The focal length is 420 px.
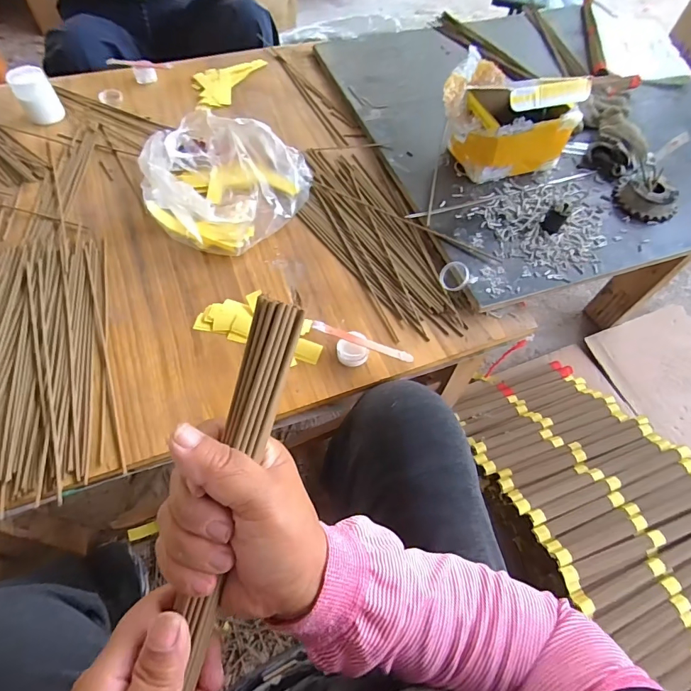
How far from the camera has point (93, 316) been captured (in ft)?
1.653

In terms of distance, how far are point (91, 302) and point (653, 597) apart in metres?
0.877

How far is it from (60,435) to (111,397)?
0.058 metres

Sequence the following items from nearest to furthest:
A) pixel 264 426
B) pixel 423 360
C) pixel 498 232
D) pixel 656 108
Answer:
pixel 264 426 < pixel 423 360 < pixel 498 232 < pixel 656 108

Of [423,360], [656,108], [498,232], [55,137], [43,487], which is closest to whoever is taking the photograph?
[43,487]

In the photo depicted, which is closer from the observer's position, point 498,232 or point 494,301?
point 494,301

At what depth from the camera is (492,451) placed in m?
0.776

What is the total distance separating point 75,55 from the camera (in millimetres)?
822

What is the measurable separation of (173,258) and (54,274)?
0.465ft

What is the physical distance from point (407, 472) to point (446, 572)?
13.8 cm

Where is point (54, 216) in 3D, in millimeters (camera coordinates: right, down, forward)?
(-406, -181, 582)

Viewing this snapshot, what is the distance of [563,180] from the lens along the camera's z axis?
651 millimetres

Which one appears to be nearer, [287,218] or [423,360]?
[423,360]

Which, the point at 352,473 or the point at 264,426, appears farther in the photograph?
the point at 352,473

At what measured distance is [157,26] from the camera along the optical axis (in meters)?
1.021

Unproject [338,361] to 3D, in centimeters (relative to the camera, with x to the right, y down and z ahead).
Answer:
(-0.8, 1.9, 49.3)

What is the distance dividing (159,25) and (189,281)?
885mm

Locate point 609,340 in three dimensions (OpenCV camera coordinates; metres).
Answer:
(0.636, -0.013, 1.004)

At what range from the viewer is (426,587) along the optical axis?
248mm

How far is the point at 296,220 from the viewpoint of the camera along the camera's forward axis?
1.975 feet

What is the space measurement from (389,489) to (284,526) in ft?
0.735

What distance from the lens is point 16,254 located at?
1.769ft

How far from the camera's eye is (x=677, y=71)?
2.665 ft
